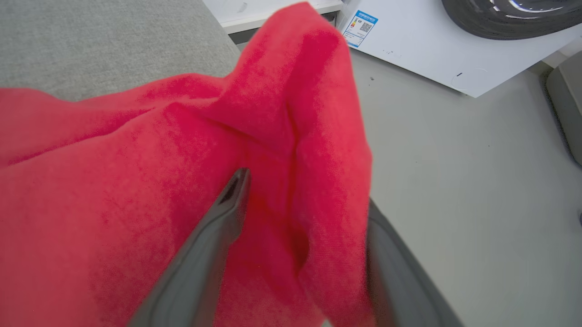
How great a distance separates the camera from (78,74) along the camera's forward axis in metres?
0.125

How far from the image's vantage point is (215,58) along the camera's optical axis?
175 mm

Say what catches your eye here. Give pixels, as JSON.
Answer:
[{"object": "garment", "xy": [136, 181]}, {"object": "light floor", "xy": [454, 181]}]

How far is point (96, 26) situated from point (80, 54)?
0.090 ft

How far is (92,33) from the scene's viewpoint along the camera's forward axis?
0.454 feet

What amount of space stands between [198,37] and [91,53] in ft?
0.243

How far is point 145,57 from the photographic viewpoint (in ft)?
0.480

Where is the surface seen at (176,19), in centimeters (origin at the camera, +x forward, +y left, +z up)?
(17.4, 9.0, 11.3)

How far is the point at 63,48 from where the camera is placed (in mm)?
127

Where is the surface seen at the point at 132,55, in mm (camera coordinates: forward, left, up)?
(143, 103, 70)

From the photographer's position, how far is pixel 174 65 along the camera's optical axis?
0.153 meters

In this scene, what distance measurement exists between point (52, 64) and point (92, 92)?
29 mm

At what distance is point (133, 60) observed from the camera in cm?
14.2

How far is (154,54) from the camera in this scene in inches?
5.91
